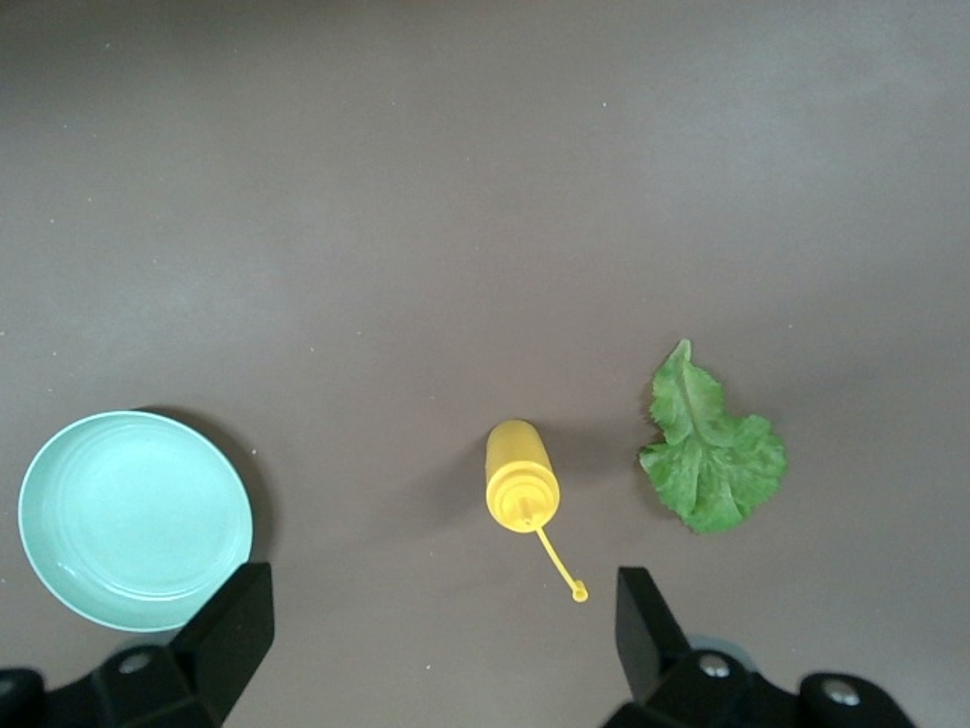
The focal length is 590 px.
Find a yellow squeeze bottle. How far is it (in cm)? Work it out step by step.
Position in the image: (520, 475)
Edge pixels: (499, 523), (558, 507)
Size in pixels = √((558 − 499)² + (523 − 507)²) = 61 px
Real size ≈ 3.9 cm
Depth = focal length × real size / size in pixels = 590 × 3.9 / 61 = 37.7 cm
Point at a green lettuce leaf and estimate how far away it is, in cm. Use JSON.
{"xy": [705, 449], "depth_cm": 51.0}
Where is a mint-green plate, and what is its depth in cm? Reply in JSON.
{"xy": [134, 517], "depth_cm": 51.8}
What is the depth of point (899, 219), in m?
0.492
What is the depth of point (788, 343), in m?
0.506
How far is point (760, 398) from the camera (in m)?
0.513
